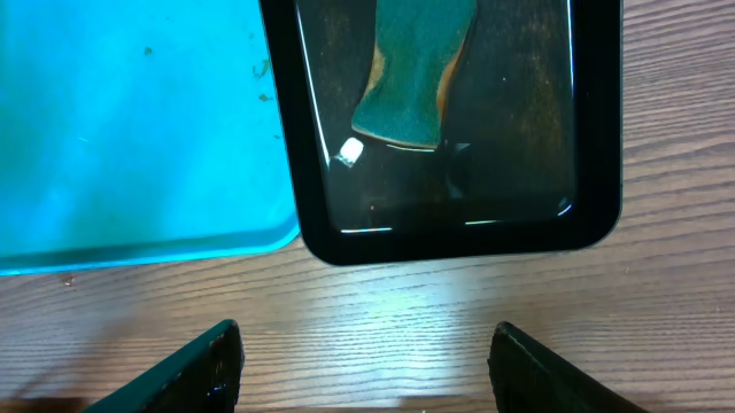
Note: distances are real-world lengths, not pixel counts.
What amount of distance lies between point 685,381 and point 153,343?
423 mm

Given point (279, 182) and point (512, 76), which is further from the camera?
point (279, 182)

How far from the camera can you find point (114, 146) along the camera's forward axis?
0.957 ft

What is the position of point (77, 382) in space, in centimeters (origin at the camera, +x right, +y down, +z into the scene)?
(-28.0, 17.4, 36.1)

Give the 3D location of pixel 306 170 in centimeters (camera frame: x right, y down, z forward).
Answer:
(-3.9, -2.3, 25.1)

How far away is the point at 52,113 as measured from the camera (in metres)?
0.294

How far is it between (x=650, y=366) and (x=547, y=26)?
245 mm

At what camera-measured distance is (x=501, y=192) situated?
9.90 inches

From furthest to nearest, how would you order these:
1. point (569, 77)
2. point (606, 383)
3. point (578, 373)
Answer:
point (606, 383), point (569, 77), point (578, 373)

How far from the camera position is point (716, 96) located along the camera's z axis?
219 millimetres

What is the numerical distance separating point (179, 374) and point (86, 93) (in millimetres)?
307

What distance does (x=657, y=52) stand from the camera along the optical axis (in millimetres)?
219

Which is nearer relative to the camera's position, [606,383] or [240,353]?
[240,353]

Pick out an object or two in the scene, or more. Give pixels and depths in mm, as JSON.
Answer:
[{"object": "green sponge", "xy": [415, 69], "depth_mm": 218}, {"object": "black tray", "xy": [461, 240], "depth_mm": 254}]

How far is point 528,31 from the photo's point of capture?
0.742 feet

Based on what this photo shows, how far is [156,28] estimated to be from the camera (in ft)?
0.866

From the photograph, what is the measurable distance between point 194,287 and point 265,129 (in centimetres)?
15.0

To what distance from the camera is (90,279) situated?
329 millimetres
